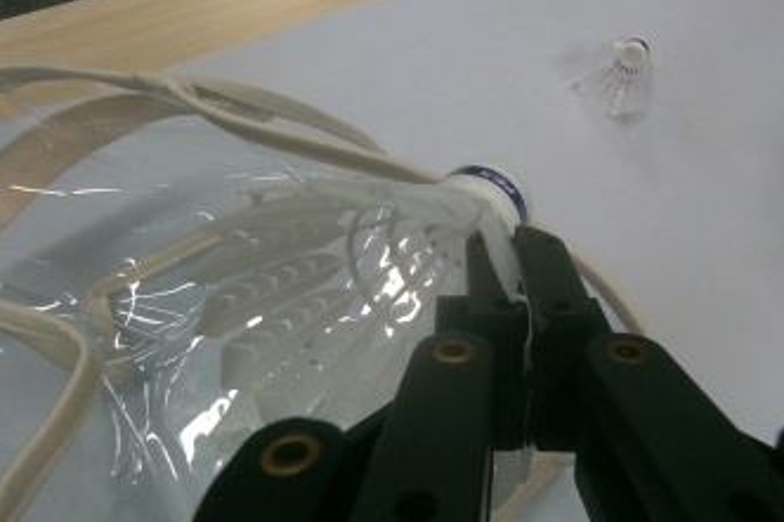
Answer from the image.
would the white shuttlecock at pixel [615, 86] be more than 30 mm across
yes
